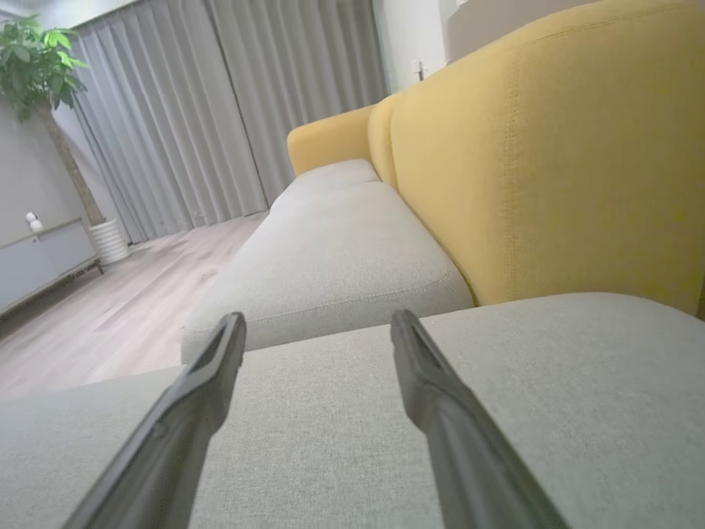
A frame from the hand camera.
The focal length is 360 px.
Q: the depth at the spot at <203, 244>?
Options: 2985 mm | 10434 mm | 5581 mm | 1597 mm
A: 2985 mm
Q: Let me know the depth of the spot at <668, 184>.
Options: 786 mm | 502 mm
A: 502 mm
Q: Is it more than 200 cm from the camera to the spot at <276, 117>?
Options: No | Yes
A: Yes
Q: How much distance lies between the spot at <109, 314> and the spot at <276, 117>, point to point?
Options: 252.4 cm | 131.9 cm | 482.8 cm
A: 252.4 cm
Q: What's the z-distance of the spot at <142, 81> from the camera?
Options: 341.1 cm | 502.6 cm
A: 341.1 cm
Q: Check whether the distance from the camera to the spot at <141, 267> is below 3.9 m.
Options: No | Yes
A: Yes
